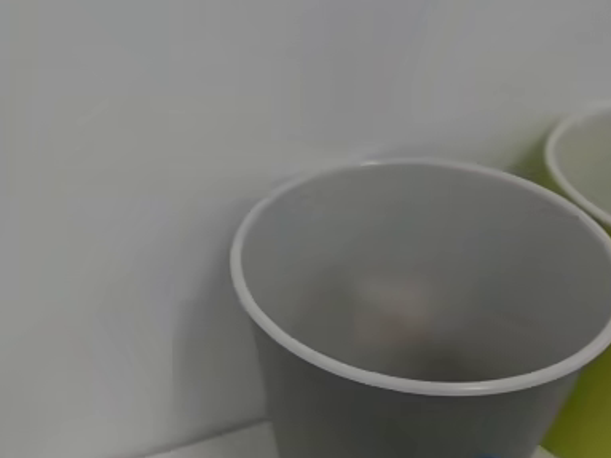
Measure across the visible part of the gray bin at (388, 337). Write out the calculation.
Actual span ~ 19.9 cm
Edges: (236, 238), (538, 441)
Apparent span = sqrt((538 - 236)**2 + (441 - 238)**2) = 364 px
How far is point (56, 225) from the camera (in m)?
0.377
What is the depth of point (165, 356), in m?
0.474
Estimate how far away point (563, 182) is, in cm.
39.1
